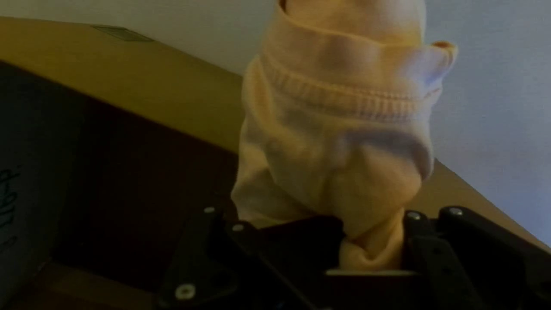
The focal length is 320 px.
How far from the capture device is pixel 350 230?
0.125 meters

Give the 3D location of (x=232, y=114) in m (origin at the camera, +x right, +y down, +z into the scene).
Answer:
(-0.034, -0.031, 0.235)

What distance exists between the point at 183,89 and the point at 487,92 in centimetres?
39.2

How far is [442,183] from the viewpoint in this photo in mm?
327

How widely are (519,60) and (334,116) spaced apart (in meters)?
0.422

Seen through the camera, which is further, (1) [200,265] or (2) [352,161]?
(2) [352,161]

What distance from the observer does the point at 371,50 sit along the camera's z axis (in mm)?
109

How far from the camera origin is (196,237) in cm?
11.0

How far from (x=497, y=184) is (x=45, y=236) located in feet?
1.980

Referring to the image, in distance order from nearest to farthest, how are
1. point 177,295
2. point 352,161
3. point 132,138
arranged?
point 177,295, point 352,161, point 132,138

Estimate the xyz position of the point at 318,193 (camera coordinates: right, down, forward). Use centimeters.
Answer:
(1.6, 1.4, 12.5)

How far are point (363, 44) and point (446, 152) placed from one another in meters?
0.397

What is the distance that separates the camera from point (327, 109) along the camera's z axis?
11.3 centimetres

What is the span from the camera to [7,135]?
26.2cm

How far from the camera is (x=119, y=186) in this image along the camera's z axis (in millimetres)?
459

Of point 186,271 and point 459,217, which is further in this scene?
point 459,217

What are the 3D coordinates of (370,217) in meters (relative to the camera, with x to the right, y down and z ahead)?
(0.035, 0.023, 0.120)

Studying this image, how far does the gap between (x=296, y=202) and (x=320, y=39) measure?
0.215 ft

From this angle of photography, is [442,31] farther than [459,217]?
Yes

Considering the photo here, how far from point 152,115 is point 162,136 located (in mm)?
273

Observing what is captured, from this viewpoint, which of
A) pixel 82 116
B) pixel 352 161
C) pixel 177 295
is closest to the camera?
pixel 177 295

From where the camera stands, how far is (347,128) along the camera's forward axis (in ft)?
0.369

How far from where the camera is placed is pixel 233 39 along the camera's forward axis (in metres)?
0.409
